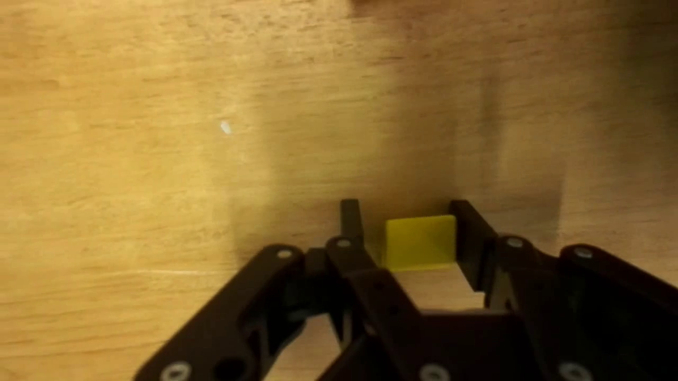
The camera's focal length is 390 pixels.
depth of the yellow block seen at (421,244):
0.153 m
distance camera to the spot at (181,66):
0.149 m
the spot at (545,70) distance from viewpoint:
0.153 m
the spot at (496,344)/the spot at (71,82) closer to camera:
The spot at (496,344)
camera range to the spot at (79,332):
0.180 m
